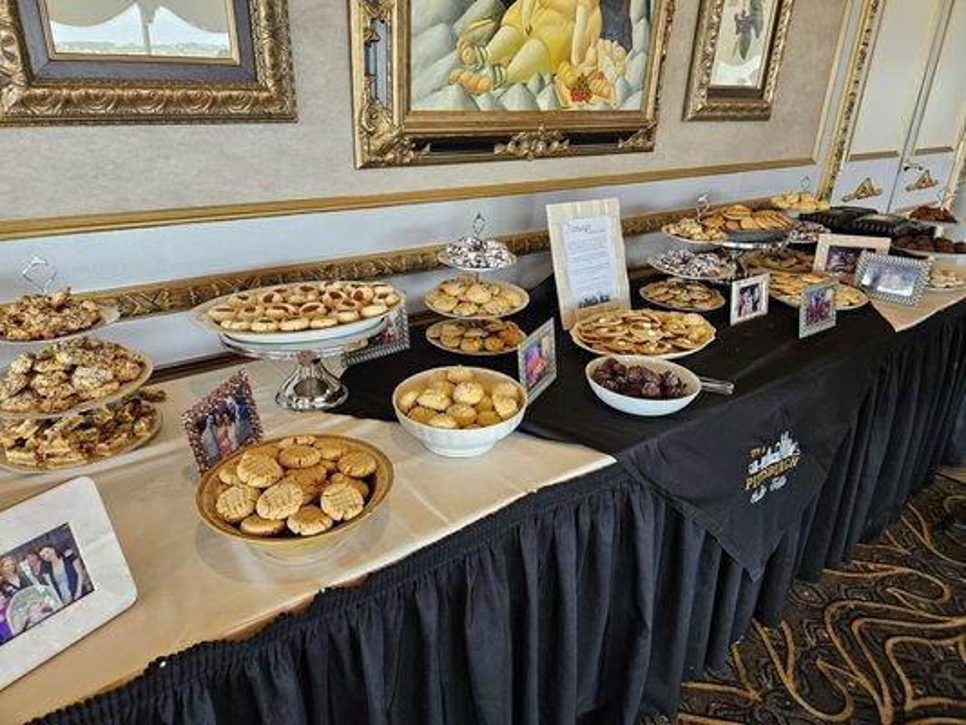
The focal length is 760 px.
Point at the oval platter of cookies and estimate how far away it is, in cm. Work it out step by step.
Location: (298, 312)
Endpoints: (193, 319), (401, 301)
Size in the image = √((401 − 193)² + (319 − 301)²) = 209 px
Real size ≈ 41.1 cm
Depth = focal length × real size / size in the image = 760 × 41.1 / 209 = 149.5 cm
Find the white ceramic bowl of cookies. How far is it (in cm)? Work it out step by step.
Location: (459, 435)
Endpoints: (396, 412), (522, 415)
Size in the image = √((522 − 396)² + (415 − 412)²) = 126 px
Real size ≈ 23.4 cm
Depth = focal length × real size / size in the image = 760 × 23.4 / 126 = 141.1 cm
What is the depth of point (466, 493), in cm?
134.6
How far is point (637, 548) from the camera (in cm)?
154.8
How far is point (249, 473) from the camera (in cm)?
117.9
